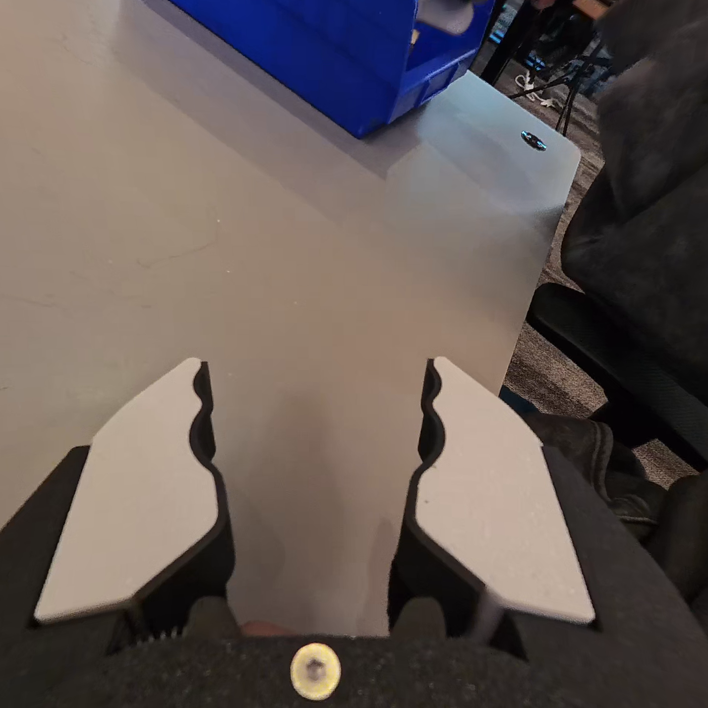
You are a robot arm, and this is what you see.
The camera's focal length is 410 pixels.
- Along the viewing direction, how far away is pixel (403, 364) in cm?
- 25.1 cm
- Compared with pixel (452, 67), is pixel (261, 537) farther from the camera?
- No
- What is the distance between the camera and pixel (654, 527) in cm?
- 27.1 cm
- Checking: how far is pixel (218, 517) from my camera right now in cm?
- 6.9 cm
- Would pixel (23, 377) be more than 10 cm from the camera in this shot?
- Yes
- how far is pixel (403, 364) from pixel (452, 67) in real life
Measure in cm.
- 33.3 cm
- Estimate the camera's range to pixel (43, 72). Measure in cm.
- 26.8 cm
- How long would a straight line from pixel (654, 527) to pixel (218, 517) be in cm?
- 30.9 cm
